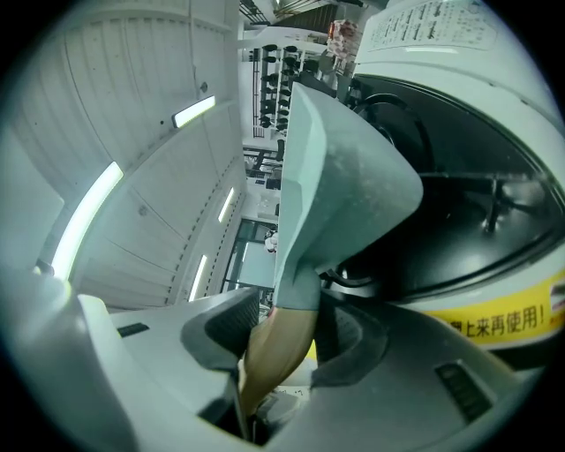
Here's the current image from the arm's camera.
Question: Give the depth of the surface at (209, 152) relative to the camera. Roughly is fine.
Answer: approx. 257 cm

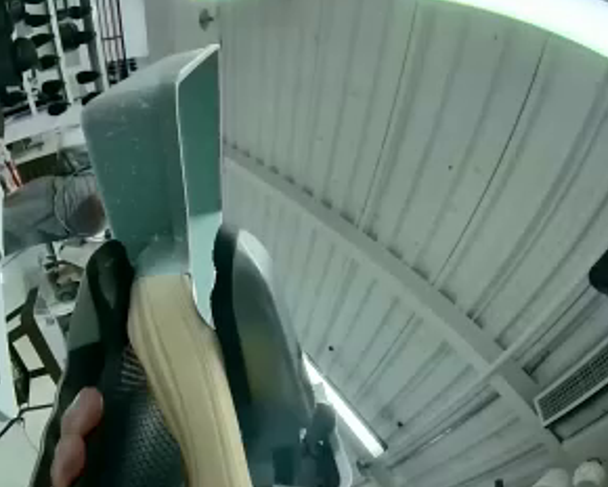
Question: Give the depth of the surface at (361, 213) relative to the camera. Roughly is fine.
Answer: approx. 244 cm

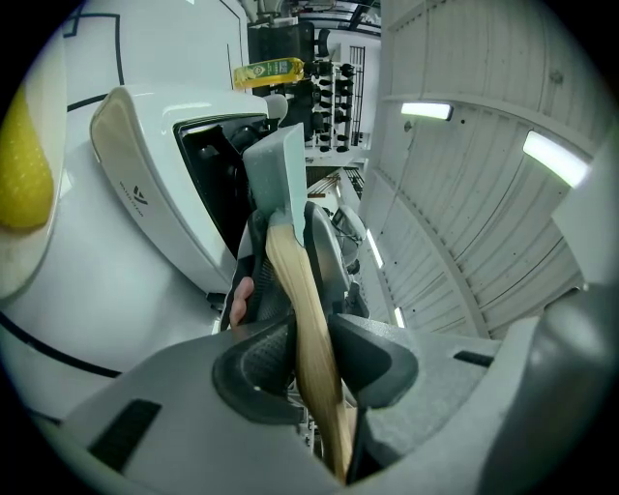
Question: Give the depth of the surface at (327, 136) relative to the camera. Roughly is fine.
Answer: approx. 255 cm

